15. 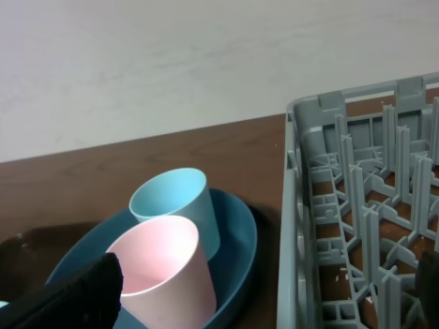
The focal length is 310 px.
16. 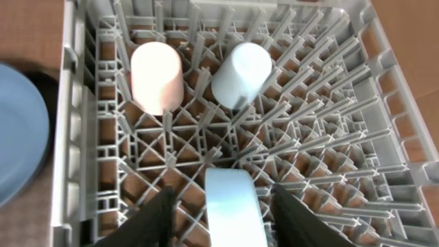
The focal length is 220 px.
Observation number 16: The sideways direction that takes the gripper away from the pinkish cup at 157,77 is right.
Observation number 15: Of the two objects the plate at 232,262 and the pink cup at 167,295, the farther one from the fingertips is the plate.
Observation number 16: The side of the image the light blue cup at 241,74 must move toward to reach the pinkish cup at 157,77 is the left.
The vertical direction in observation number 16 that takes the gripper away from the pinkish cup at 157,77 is down.
